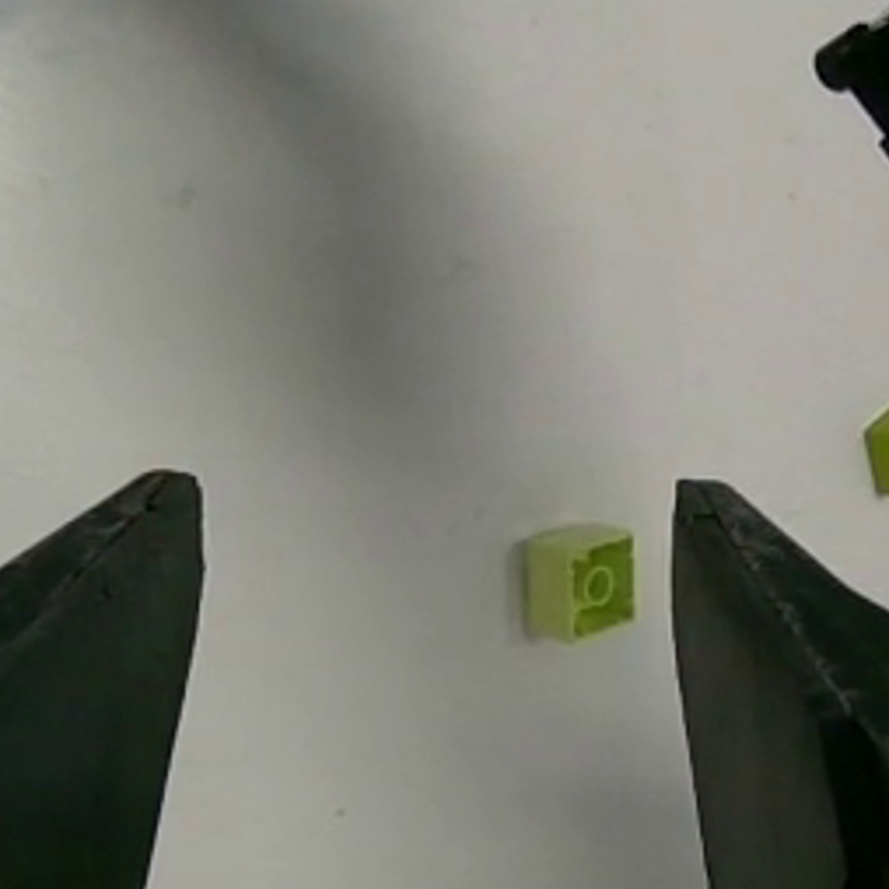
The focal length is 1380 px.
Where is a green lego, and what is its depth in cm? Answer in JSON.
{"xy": [572, 565], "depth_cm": 45.1}
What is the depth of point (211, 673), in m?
0.38
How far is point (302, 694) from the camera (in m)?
0.40
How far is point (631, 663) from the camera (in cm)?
50.1
